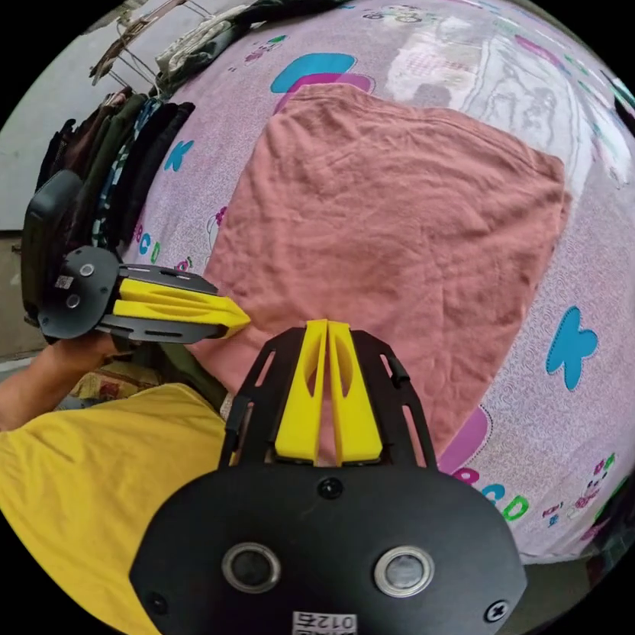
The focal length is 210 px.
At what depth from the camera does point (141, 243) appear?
1.238 feet

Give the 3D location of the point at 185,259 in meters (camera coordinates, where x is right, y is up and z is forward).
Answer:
(-0.221, 0.098, 0.312)

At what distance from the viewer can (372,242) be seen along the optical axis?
0.628 ft

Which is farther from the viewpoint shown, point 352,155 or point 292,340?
point 352,155

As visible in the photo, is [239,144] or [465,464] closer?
[465,464]

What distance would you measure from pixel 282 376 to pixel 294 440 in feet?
0.091

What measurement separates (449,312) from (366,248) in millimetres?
99

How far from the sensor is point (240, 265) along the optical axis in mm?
234

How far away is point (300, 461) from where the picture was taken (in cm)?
5.6

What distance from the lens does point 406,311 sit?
19.0cm

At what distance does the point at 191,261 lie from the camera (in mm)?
305

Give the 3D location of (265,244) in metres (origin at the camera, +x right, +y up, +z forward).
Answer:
(-0.057, 0.080, 0.223)

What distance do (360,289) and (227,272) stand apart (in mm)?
158

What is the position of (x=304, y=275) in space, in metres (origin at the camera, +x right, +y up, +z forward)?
(-0.013, 0.043, 0.212)

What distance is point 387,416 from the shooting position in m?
0.067

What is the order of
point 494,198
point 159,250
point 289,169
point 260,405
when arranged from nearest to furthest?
1. point 260,405
2. point 494,198
3. point 289,169
4. point 159,250

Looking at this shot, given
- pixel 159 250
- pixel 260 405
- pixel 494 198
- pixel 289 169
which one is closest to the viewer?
pixel 260 405

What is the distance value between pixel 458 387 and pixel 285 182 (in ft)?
0.931

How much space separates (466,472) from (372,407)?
24.6 cm

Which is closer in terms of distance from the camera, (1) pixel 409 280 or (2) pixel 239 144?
(1) pixel 409 280

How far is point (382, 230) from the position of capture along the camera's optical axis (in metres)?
0.187

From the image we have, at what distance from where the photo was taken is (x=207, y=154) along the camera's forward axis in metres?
0.294
